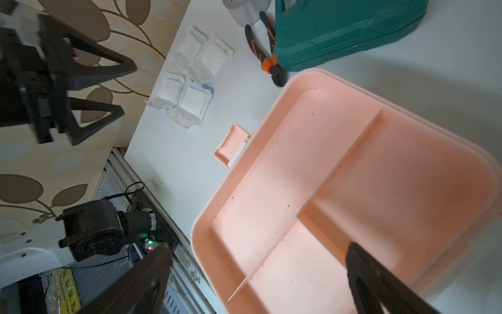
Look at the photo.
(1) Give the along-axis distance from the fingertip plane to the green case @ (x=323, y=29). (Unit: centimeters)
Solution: The forward distance from the fingertips along the gripper's axis to the green case @ (x=323, y=29) is 23.1 cm.
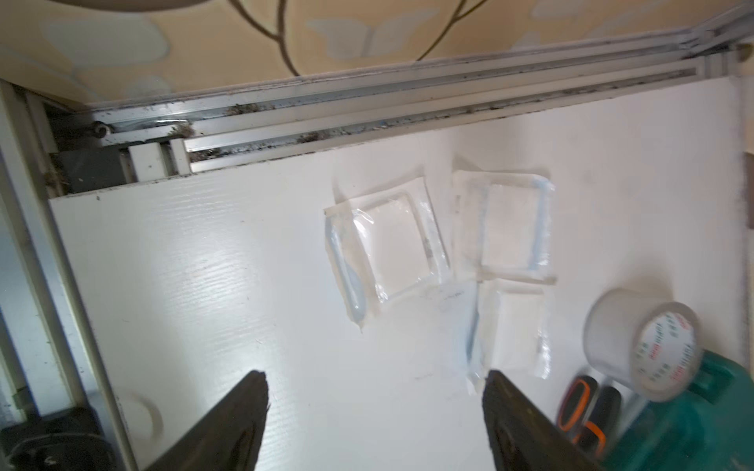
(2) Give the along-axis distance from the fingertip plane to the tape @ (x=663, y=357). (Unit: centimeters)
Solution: The forward distance from the fingertips along the gripper's axis to the tape @ (x=663, y=357) is 13.3 cm.
